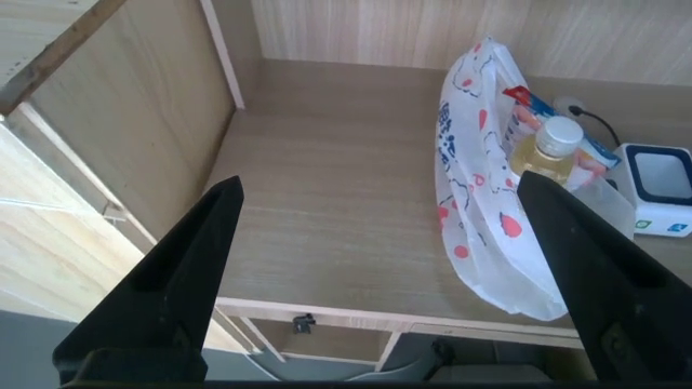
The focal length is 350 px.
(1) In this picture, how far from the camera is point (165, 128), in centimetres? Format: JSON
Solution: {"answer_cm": 43.4}
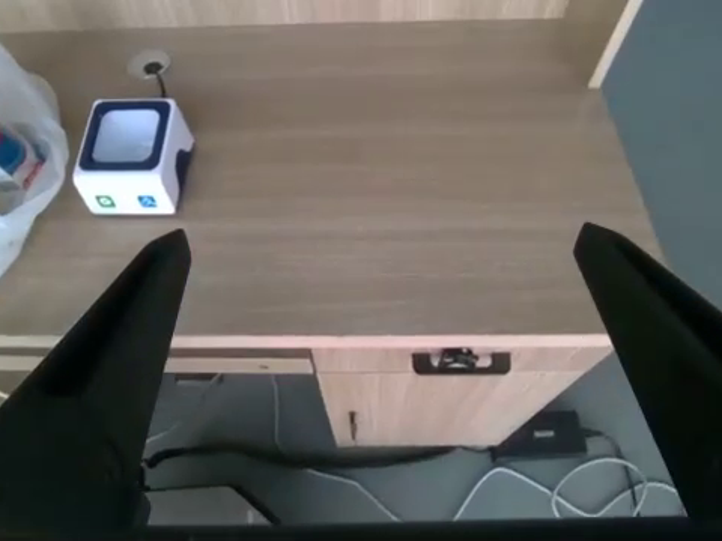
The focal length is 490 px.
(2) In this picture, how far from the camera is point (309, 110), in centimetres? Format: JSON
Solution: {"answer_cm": 57.9}
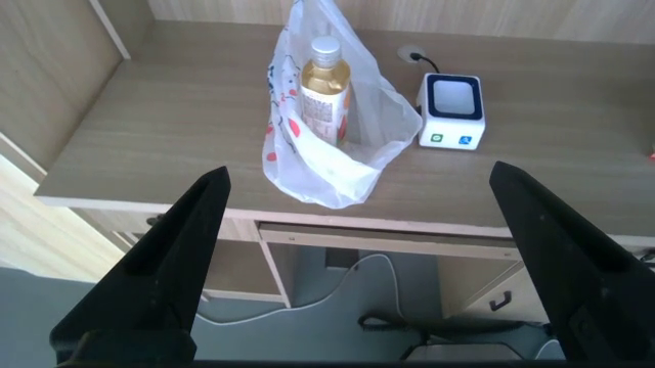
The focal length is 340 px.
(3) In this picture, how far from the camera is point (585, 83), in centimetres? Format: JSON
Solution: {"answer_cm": 64.2}
